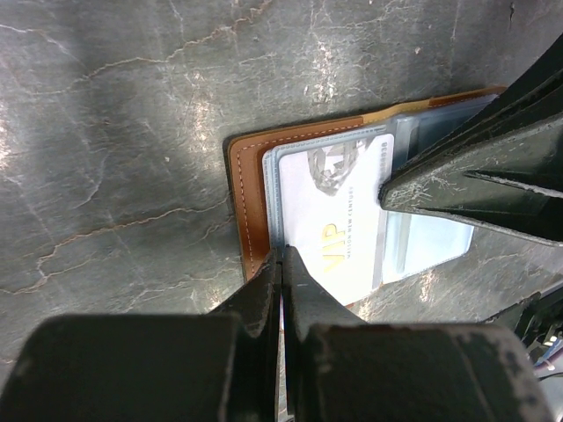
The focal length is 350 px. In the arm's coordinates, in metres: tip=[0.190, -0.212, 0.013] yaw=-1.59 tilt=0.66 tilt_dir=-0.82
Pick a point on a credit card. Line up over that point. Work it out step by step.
Credit card: pixel (339, 220)
Spot straight below the gripper: (273, 249)
Offset right in the image ≈ 0.030 m
Offset up in the image ≈ 0.011 m
Image right, in the arm's axes = (cos(yaw), sin(yaw)) = (cos(-1.59), sin(-1.59)) = (-0.019, -1.000)
Image up, in the arm's axes = (-sin(yaw), cos(yaw)) = (1.000, -0.019)
Move = offset right × image right + offset up × image up = 0.030 × (-0.019, -1.000) + 0.011 × (1.000, -0.019) = (0.010, -0.030) m
Target = tip + move = (0.190, -0.212) + (0.010, -0.030) = (0.200, -0.242) m
Length of the move = √(0.010² + (-0.030)²) = 0.032 m
Lined up to begin with (within 0.02 m)? 0.032 ≥ 0.02, so no
